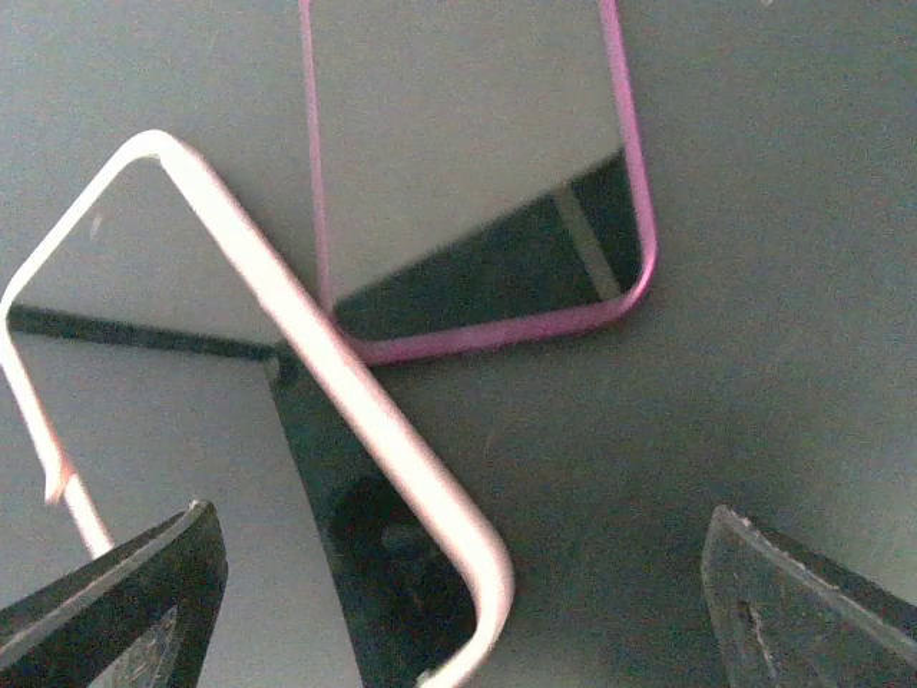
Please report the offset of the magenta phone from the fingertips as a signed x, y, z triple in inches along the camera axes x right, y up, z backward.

[0.2, 2.3, -0.9]

